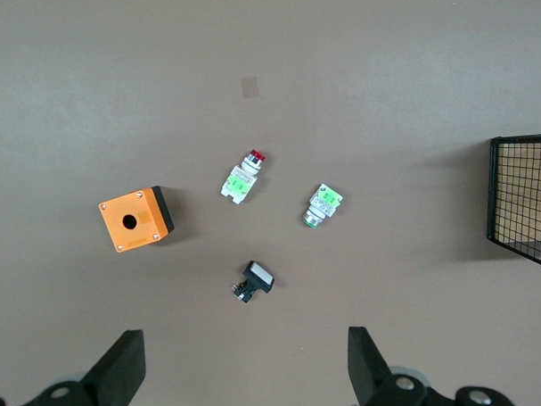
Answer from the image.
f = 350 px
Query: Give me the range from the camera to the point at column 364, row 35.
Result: Approx. 49.8 cm.
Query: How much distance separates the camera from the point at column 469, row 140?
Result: Approx. 51.6 cm.
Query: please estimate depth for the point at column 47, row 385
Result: Approx. 62.6 cm.
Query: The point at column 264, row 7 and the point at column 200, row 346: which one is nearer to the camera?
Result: The point at column 264, row 7.
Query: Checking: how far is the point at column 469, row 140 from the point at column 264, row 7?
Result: Approx. 36.1 cm.
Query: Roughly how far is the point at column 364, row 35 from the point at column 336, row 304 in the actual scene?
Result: Approx. 41.8 cm.
